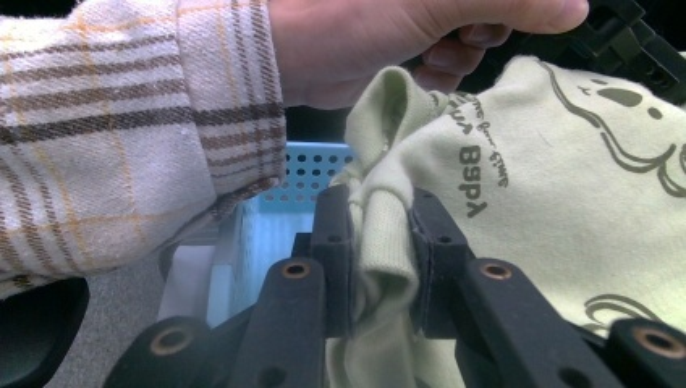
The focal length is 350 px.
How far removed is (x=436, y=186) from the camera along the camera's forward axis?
0.366 ft

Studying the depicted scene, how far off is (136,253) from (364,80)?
0.139 metres

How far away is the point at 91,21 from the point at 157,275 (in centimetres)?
111.6

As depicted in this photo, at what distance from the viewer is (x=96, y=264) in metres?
0.158

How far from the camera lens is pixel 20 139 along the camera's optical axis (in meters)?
0.129

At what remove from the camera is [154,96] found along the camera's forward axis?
14.2 centimetres

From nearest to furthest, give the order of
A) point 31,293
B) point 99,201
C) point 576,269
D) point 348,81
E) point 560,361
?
point 560,361 < point 576,269 < point 99,201 < point 348,81 < point 31,293

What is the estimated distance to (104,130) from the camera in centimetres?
13.8

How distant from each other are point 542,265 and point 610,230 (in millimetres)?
25

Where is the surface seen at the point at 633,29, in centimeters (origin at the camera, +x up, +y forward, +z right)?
(7.2, 15.3, 12.8)

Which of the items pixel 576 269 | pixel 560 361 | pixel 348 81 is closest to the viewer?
pixel 560 361

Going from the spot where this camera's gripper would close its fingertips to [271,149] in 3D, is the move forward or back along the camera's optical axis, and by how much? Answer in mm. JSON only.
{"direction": "forward", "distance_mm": 56}

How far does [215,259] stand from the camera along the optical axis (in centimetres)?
20.7

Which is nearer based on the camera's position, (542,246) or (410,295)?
(410,295)

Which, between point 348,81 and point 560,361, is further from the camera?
point 348,81

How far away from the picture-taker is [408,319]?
0.283 feet

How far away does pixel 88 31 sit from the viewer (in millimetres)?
136

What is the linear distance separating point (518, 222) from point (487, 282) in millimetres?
53

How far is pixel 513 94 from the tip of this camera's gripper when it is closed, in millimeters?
69

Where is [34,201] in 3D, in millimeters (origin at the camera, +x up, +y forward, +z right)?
(-3, 138, -121)

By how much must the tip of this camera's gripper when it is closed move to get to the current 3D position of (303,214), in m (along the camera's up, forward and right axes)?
(-0.016, 0.258, -0.050)

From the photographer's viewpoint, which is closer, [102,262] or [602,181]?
[602,181]

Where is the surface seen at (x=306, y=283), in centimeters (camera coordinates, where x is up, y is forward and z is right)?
(-1.7, 6.7, -0.7)

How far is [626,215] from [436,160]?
6.5 cm

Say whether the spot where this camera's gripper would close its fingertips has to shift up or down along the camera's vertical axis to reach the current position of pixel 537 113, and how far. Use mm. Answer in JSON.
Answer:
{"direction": "up", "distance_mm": 35}

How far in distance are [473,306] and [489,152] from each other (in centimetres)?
6.1

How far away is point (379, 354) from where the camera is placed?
87mm
